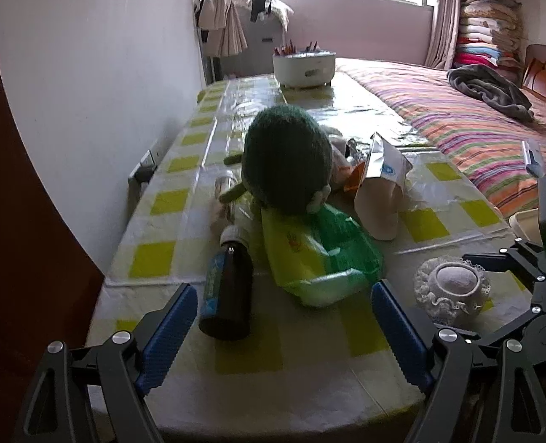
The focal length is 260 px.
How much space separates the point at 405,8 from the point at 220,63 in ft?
6.95

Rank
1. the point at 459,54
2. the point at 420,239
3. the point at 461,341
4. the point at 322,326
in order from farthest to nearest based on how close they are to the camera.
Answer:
the point at 459,54
the point at 420,239
the point at 322,326
the point at 461,341

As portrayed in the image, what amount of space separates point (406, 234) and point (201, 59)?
1649 millimetres

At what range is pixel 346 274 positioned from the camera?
20.5 centimetres

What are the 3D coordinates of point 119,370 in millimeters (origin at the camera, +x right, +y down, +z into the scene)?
(-46, 44, 57)

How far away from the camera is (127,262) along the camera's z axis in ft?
0.93

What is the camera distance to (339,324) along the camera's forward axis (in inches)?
8.21

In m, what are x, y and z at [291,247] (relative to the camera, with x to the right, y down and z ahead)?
(0.017, 0.023, 0.231)

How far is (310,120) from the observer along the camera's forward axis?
23.6 cm

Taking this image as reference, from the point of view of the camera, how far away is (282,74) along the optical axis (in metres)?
0.74

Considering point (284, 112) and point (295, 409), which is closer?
point (295, 409)

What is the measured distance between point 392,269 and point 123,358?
0.25 meters

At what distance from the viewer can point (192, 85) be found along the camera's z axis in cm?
124.0

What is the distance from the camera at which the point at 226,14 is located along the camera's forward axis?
4.109ft

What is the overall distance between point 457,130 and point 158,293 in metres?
0.68

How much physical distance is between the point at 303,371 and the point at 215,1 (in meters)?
1.83

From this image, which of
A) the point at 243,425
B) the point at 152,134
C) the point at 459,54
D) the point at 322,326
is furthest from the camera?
the point at 459,54

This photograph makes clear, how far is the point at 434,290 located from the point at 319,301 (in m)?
0.10

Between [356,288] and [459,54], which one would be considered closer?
[356,288]

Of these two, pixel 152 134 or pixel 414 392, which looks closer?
pixel 414 392

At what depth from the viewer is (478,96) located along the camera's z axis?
0.72 metres

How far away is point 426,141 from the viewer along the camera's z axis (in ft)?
1.50

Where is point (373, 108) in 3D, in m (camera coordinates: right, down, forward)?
(0.266, -0.303, 0.609)
